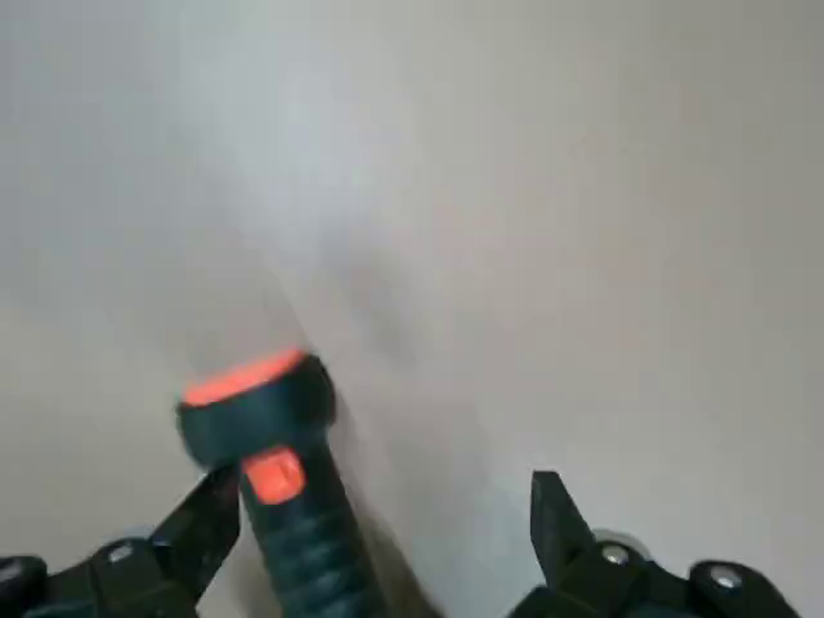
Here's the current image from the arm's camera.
Prompt: how far is the scanner near x=268, y=444 off the gripper centerline, left or right?
Response: left 1.5 in

